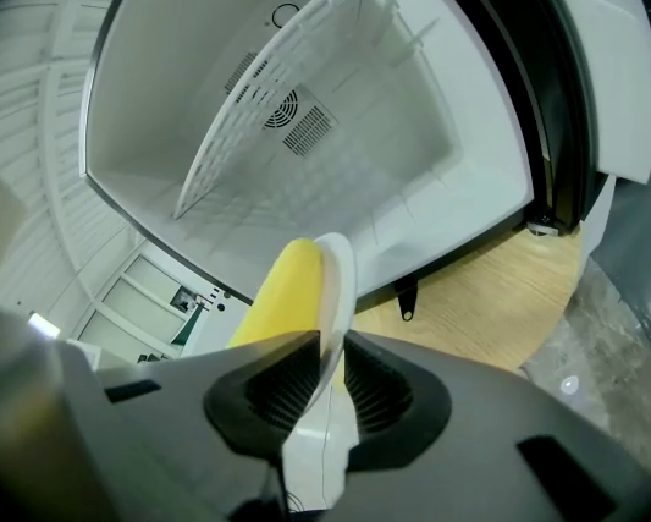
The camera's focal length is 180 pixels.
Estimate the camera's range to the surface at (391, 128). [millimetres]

Approx. 258 millimetres

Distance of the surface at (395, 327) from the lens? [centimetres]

Approx. 23.4 centimetres

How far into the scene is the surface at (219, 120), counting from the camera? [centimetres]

Approx. 13.7 centimetres

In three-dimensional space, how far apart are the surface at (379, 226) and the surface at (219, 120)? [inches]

Approx. 10.1 inches

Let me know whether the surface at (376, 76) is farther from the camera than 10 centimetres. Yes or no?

Yes

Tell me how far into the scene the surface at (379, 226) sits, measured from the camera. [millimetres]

Approx. 288 millimetres

